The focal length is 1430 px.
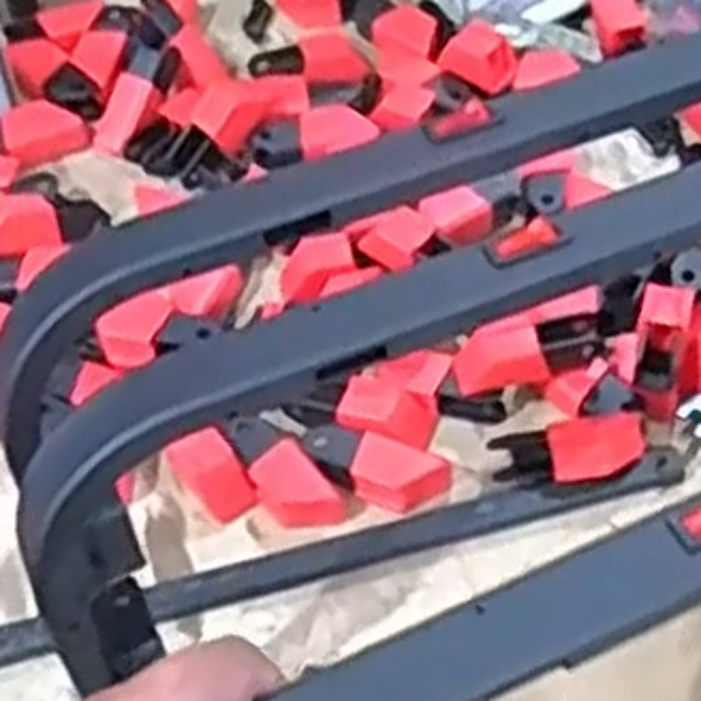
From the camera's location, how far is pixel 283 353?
0.493 meters

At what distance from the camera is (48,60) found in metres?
1.077

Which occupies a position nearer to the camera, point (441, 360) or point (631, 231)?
point (631, 231)

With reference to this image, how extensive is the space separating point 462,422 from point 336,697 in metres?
0.471

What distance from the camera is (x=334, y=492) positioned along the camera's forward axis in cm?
83.3

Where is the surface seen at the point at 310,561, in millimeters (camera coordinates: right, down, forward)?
(-23, 120, 812)

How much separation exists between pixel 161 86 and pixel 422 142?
516mm

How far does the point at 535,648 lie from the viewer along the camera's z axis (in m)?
0.401

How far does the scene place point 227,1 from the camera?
115.5 cm

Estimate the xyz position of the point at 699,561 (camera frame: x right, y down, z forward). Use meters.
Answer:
(0.103, 0.062, 0.413)

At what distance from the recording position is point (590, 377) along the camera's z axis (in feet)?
2.779

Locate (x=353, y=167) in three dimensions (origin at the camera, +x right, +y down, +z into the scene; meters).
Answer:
(0.002, -0.069, 0.556)

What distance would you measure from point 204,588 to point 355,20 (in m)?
0.489

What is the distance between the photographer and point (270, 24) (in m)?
1.120

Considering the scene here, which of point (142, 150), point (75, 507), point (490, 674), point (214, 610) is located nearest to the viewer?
point (490, 674)

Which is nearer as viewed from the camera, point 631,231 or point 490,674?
point 490,674

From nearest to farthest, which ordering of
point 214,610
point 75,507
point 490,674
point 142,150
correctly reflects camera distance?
point 490,674
point 75,507
point 214,610
point 142,150

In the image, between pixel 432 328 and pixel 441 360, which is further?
pixel 441 360

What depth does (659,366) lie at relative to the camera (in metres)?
0.813

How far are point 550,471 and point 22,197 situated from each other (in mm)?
404

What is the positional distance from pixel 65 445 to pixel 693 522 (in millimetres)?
210

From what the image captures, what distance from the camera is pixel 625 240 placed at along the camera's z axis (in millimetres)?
515
